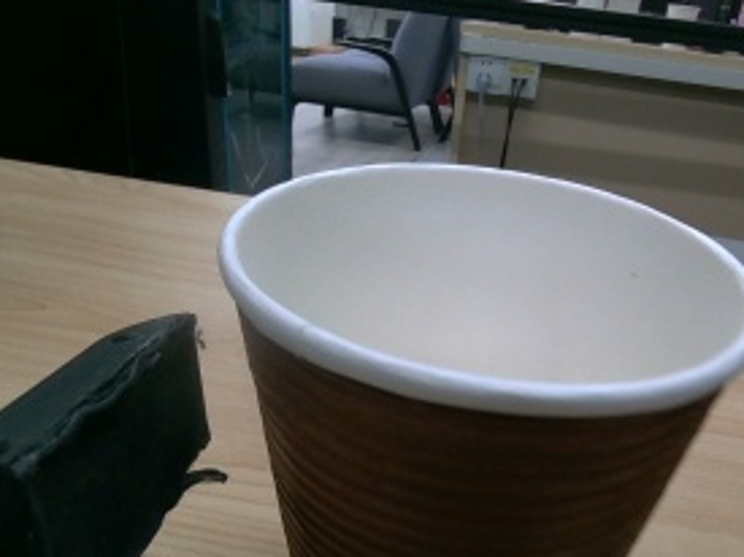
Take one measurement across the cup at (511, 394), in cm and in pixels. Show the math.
Physical span ≈ 6.4 cm
Opposite edges: (258, 394), (721, 394)
Span in pixels = 721 - 258 = 463 px
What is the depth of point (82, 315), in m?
0.27
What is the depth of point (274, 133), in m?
1.96
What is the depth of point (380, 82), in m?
3.23
